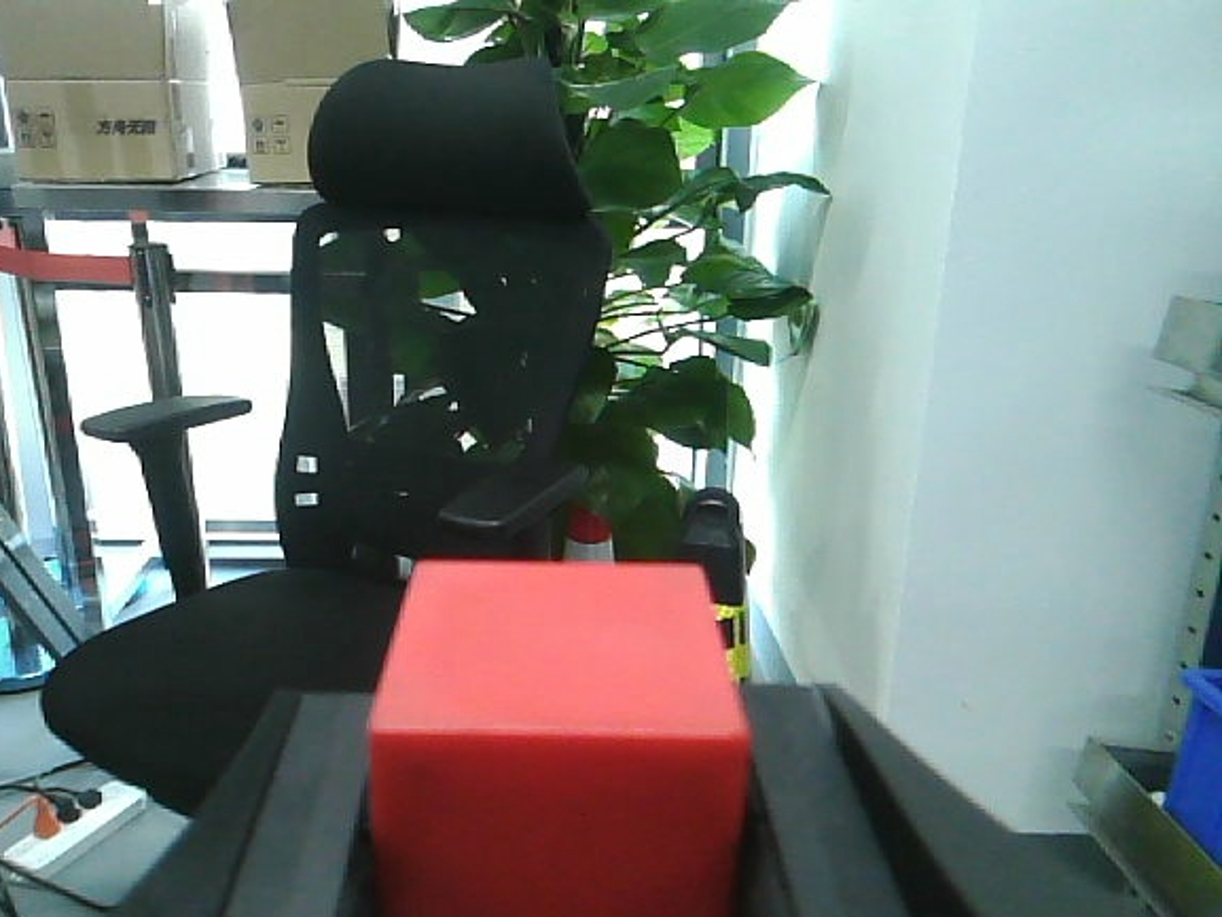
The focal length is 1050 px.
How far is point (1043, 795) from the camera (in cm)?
138.5
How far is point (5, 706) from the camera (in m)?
2.005
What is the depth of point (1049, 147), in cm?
117.5
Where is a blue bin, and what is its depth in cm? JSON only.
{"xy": [1203, 744], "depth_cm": 113.1}
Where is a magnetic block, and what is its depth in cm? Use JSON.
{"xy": [558, 784], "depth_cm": 8.3}
